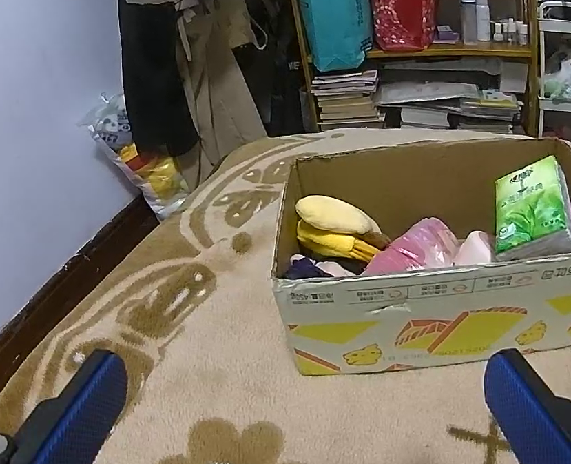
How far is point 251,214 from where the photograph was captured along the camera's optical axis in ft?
1.774

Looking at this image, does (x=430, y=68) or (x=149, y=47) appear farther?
(x=430, y=68)

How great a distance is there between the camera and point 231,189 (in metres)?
0.613

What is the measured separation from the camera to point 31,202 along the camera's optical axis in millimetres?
1059

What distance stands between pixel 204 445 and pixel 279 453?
5.6 cm

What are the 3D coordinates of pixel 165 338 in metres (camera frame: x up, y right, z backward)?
(-0.098, -0.112, -0.376)

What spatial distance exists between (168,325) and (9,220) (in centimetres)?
90.3

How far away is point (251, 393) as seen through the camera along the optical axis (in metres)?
0.316

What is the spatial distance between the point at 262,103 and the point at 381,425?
1.144 meters

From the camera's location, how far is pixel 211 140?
4.201ft

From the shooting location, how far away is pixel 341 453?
260 mm

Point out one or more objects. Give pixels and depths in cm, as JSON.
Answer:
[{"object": "pink bag", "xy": [416, 245], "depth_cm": 32.0}, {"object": "green tissue pack", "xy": [533, 207], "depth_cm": 24.4}, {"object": "yellow plush toy", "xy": [331, 223], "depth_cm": 30.8}, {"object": "open cardboard box", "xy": [449, 318], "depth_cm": 25.9}, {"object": "beige blanket", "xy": [243, 331], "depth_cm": 36.5}]

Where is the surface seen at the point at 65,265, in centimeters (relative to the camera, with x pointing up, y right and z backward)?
(-10.3, -68.5, -119.7)

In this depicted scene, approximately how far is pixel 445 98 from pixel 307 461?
3.794ft

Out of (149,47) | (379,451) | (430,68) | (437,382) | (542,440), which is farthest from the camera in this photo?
(430,68)

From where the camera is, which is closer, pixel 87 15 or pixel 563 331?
pixel 563 331

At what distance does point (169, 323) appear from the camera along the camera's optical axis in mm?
391

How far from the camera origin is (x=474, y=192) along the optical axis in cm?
35.8
